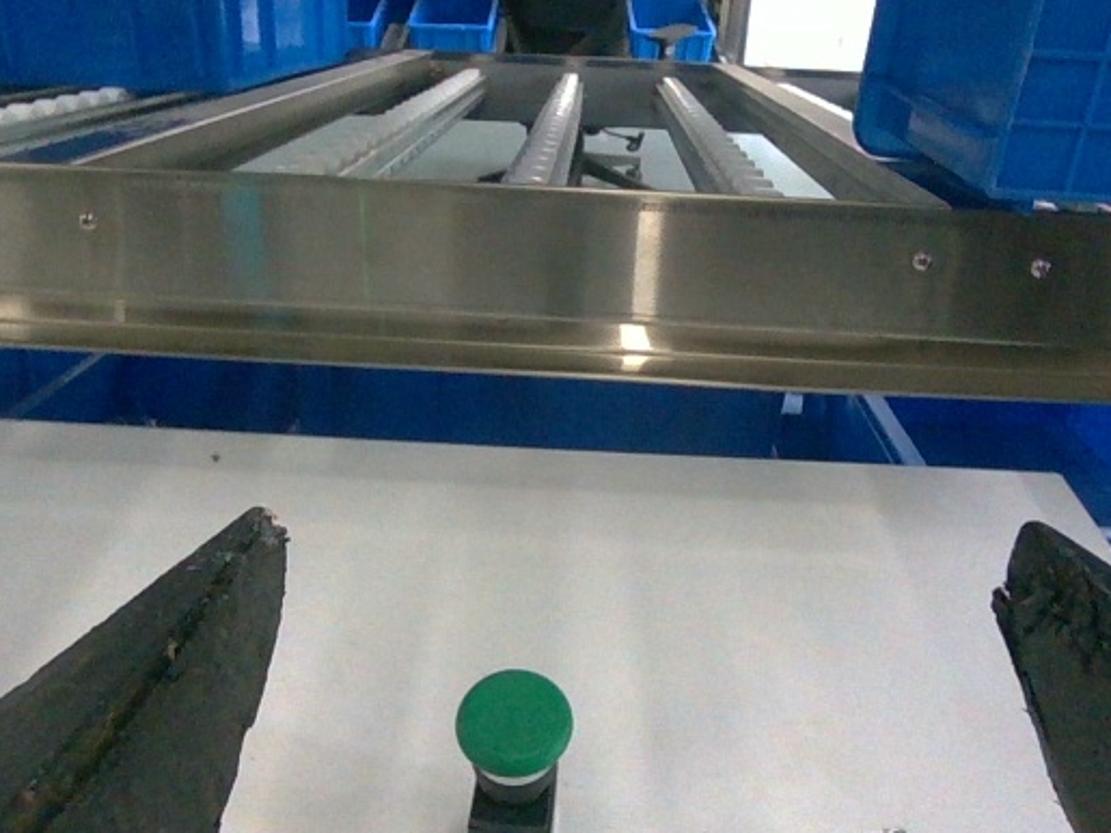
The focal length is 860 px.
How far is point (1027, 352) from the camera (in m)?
0.38
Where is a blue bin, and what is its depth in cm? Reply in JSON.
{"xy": [234, 3], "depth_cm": 90.1}
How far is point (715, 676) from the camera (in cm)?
38.4
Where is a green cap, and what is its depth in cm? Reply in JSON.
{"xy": [516, 715], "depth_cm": 27.3}
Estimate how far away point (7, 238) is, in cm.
42.3
